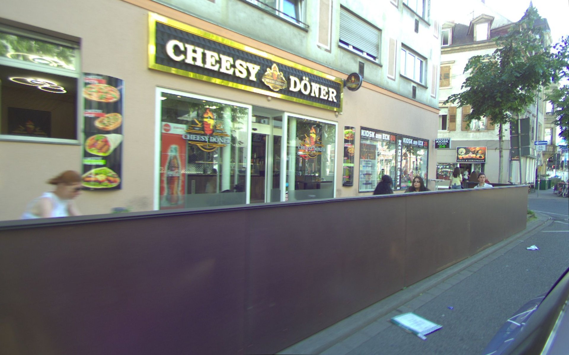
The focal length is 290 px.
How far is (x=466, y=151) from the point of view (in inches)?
996

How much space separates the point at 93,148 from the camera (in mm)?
5111

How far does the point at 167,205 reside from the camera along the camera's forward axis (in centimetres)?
609

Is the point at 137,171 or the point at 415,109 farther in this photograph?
the point at 415,109

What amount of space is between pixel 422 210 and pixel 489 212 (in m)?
2.99

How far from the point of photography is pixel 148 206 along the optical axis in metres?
5.82

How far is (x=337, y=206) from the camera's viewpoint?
968 cm

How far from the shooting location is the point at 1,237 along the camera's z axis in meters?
4.45

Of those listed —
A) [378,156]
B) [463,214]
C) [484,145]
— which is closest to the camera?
[463,214]

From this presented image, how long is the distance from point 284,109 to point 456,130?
23530 millimetres

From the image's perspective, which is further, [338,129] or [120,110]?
[338,129]

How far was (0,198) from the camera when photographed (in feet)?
8.57

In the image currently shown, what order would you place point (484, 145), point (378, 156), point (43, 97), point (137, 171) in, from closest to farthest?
point (137, 171), point (43, 97), point (378, 156), point (484, 145)

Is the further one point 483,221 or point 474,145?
point 474,145

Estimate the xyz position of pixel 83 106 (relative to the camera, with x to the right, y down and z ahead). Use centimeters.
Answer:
(-337, -111, 502)

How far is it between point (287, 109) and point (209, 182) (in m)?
3.39

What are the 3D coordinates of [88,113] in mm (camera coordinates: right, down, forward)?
(-3302, -1011, 5063)

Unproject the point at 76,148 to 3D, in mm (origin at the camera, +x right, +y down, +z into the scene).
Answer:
(-3494, -430, 5037)

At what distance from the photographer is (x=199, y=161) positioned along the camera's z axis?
33.4ft

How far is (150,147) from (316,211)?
5.19m

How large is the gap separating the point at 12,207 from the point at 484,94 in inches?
517

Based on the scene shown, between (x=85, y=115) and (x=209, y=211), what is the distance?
2.98m

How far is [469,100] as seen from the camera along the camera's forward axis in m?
10.8
